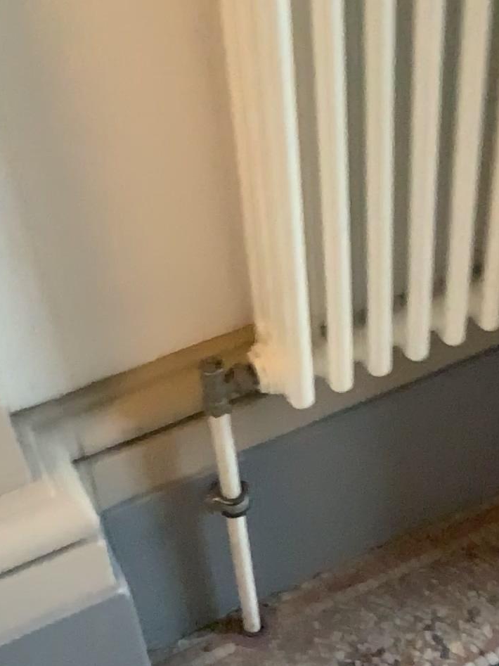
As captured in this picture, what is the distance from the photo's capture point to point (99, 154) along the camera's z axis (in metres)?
1.02

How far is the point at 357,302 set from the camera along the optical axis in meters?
1.10

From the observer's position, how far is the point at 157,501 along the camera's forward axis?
127 cm

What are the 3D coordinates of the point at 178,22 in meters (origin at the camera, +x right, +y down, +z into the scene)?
(-0.06, -0.27, 0.97)

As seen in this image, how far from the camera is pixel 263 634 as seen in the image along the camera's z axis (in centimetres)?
144

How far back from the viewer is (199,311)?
1191mm

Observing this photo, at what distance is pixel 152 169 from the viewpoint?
3.46 feet

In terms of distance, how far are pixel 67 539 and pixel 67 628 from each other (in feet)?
0.42

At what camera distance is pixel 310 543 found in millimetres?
1449

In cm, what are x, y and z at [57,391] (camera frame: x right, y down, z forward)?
(-20, 6, 116)

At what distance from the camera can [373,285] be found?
43.3 inches

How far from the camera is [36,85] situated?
37.4 inches

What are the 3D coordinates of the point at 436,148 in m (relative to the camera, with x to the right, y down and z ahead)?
(0.17, -0.17, 1.04)
